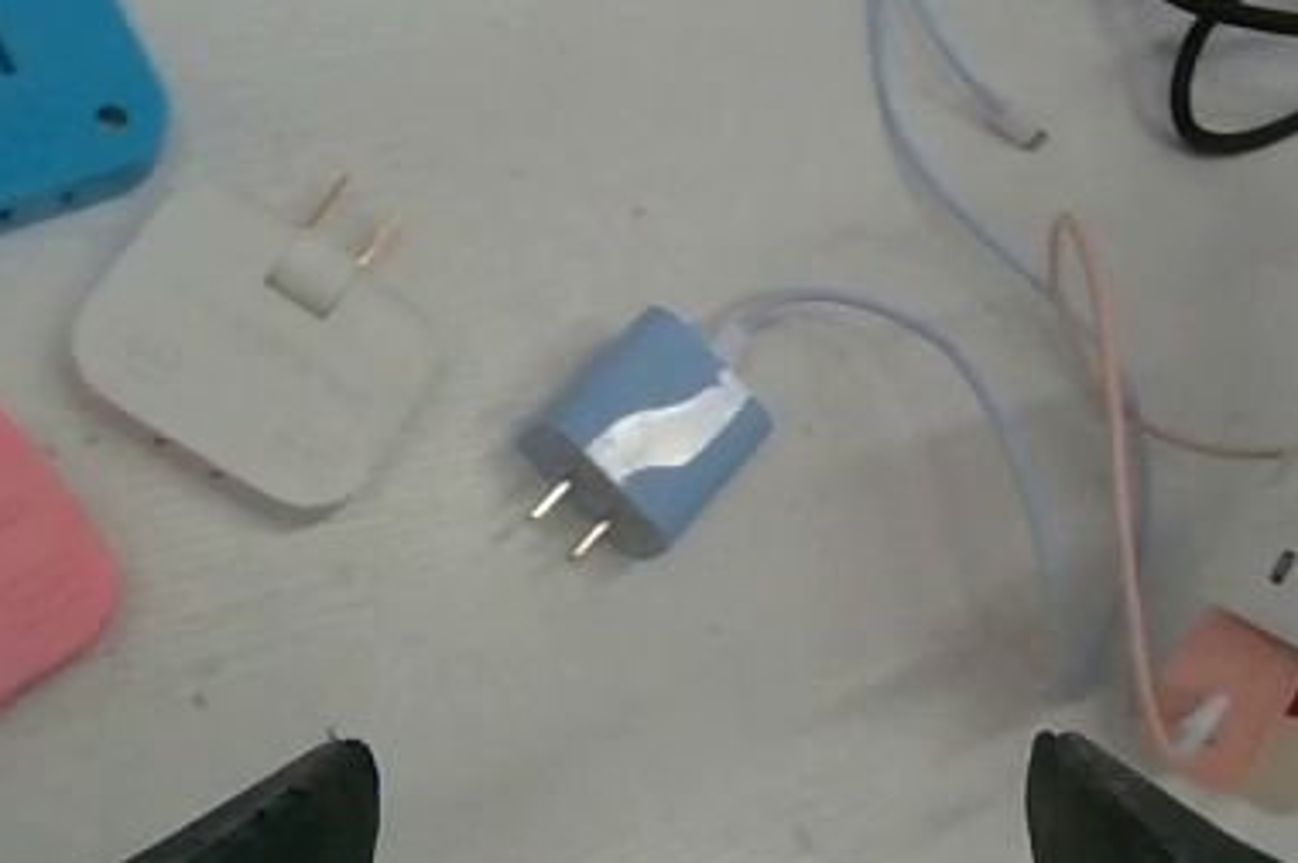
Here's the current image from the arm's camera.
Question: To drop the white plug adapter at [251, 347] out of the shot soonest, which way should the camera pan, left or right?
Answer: right

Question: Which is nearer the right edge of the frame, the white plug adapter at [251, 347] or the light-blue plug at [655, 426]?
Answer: the light-blue plug

